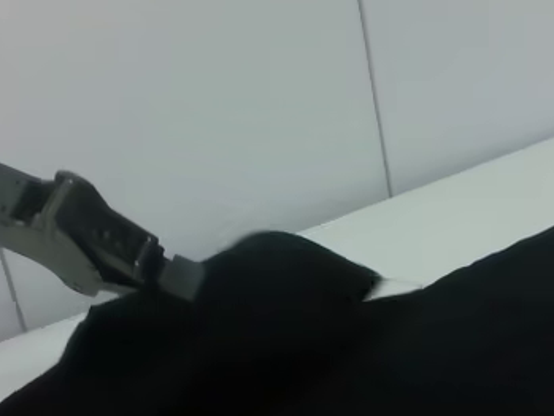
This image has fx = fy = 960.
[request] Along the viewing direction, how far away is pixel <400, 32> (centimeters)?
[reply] around 99.5 cm
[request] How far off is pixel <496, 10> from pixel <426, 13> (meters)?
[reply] around 0.092 m
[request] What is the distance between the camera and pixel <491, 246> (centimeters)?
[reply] around 76.4 cm
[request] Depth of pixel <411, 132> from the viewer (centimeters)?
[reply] around 102.4 cm
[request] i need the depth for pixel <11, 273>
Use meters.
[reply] around 0.844 m
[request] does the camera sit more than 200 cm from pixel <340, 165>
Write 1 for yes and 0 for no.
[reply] 0
